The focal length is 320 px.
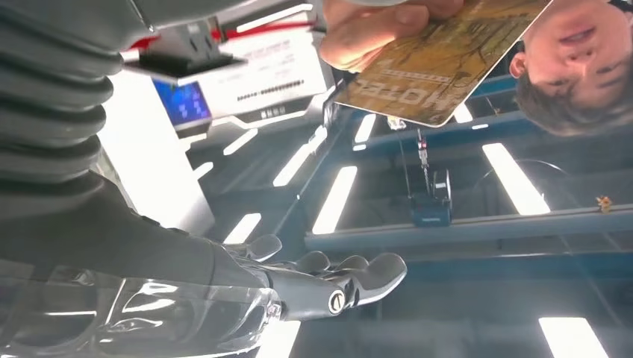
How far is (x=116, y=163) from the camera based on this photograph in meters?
2.991

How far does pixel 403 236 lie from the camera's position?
2.546 metres

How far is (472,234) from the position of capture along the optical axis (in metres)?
2.361

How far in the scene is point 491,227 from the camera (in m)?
2.290

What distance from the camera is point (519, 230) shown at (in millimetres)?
2234

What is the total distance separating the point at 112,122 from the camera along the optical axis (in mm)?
3063

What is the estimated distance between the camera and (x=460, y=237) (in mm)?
2401
